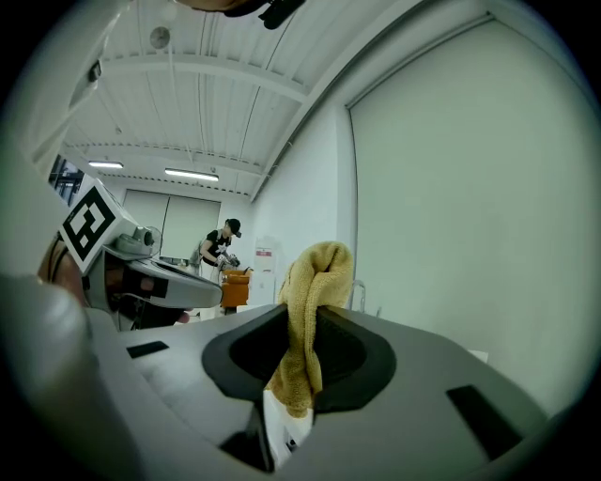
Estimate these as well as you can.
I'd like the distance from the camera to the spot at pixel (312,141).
1.27 m.

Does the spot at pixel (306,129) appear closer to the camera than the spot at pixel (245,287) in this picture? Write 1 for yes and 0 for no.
1

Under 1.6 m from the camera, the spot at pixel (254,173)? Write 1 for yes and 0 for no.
0

